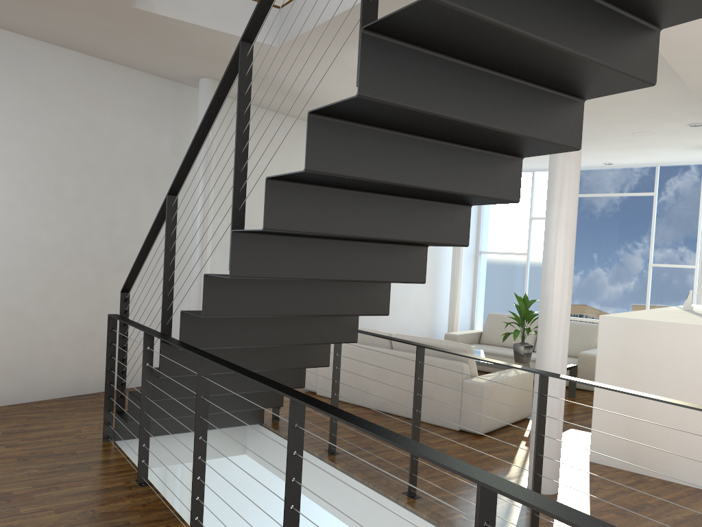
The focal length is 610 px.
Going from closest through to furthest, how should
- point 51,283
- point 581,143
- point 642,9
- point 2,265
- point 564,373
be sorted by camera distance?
point 642,9, point 581,143, point 564,373, point 2,265, point 51,283

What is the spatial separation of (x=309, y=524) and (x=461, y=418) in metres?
3.07

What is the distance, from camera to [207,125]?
2.43 meters

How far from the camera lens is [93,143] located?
4.32m

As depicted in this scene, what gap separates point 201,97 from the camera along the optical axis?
4678mm

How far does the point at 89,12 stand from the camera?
347 centimetres

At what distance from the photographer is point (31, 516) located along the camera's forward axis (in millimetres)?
2402

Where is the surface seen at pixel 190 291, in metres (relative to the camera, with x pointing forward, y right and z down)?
(4.74, -1.25, 0.09)

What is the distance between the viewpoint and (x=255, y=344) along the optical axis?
2.76 metres

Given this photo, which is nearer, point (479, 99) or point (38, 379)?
point (479, 99)

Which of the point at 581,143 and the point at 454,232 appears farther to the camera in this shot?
the point at 454,232

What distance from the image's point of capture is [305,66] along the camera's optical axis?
4245 mm

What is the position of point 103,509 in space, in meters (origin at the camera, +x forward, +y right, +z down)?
(2.50, -1.02, 0.95)

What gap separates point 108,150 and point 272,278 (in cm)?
278

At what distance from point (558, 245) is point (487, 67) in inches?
54.1

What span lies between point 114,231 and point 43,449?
5.94 feet

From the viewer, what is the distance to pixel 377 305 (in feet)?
9.28

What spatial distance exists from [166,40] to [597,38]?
118 inches

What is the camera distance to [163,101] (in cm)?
474

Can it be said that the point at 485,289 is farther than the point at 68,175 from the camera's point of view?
Yes

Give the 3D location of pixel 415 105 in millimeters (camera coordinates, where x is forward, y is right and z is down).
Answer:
(1626, 173, -465)

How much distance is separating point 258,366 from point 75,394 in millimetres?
2024

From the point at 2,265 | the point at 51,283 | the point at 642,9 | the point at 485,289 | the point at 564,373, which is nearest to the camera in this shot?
the point at 642,9
